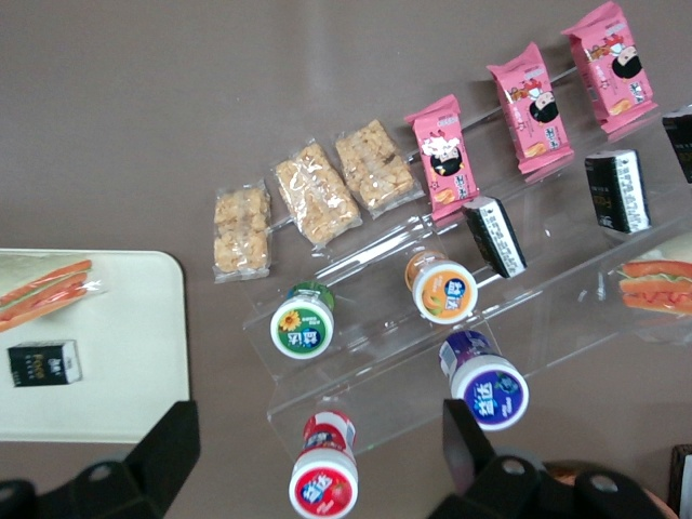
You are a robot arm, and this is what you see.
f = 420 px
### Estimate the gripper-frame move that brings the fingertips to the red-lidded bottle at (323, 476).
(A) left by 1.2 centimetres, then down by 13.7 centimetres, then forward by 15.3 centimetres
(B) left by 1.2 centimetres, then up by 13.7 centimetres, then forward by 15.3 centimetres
A

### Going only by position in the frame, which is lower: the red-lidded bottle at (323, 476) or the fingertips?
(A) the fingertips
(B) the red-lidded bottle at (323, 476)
B

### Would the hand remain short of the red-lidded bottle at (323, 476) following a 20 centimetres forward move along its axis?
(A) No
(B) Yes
A

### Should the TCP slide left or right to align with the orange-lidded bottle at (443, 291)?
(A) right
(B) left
A

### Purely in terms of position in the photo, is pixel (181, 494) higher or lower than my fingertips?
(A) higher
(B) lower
B

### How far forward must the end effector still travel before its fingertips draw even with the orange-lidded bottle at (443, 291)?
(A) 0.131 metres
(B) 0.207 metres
B

